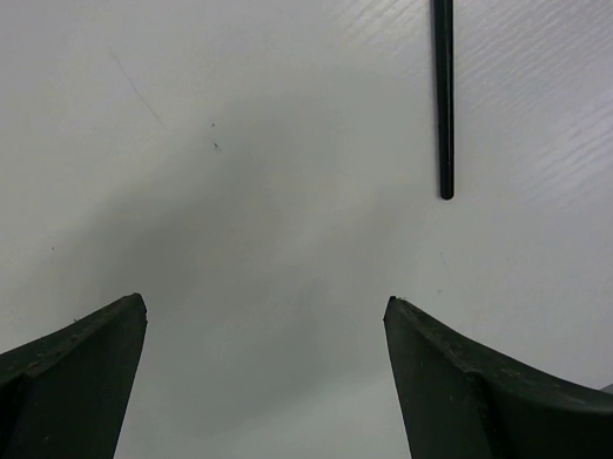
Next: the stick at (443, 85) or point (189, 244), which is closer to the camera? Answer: the stick at (443, 85)
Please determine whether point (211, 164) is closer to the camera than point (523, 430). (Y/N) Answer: N
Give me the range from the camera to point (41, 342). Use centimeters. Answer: approx. 9.9 centimeters
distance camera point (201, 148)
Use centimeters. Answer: approx. 20.3 centimeters
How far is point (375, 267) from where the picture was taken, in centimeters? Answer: approx. 21.6 centimeters
